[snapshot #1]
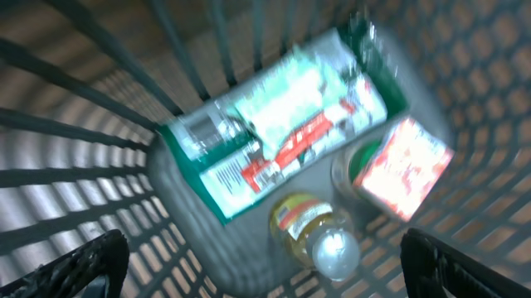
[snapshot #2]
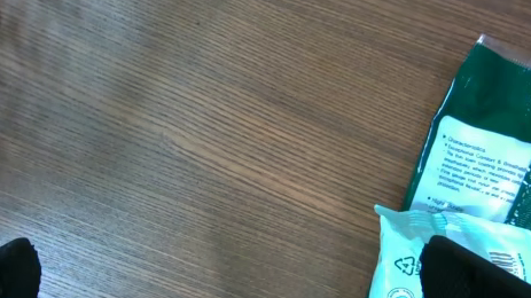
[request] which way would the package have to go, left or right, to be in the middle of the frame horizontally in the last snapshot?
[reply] left
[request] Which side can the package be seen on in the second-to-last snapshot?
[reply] right
